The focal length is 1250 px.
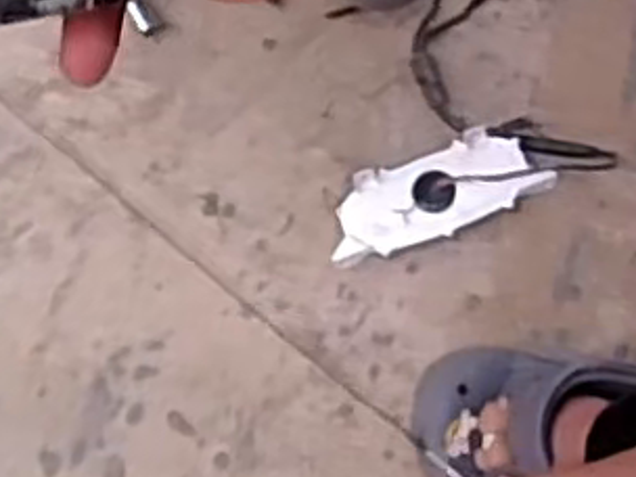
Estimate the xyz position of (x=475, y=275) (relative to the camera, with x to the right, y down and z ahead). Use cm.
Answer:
(10.4, 2.4, 82.3)

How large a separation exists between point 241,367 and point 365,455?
3.90 inches

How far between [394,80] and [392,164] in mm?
57

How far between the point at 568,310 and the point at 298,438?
0.633 feet

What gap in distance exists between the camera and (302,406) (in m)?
0.821

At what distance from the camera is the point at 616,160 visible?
0.824 metres

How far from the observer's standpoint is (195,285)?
2.769 feet

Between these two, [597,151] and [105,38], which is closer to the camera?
[105,38]

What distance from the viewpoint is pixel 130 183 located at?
33.79 inches

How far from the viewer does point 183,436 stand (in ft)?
2.705

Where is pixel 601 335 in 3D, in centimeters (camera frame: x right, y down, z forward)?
(18.4, 6.4, 80.5)

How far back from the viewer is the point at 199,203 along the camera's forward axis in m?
0.853

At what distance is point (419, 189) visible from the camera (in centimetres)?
82.1

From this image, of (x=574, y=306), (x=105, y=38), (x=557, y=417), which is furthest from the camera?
(x=574, y=306)

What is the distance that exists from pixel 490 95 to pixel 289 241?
0.169 meters

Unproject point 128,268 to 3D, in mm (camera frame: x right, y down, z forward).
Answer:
(-125, 20, 851)

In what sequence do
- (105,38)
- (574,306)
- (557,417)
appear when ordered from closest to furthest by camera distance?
(105,38) → (557,417) → (574,306)

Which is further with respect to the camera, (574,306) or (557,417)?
(574,306)

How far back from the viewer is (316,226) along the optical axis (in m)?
0.842

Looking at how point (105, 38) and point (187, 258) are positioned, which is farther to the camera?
point (187, 258)

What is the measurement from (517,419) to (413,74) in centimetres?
25.0

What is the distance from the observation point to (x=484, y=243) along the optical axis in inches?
32.42

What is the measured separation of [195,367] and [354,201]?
15.0 cm
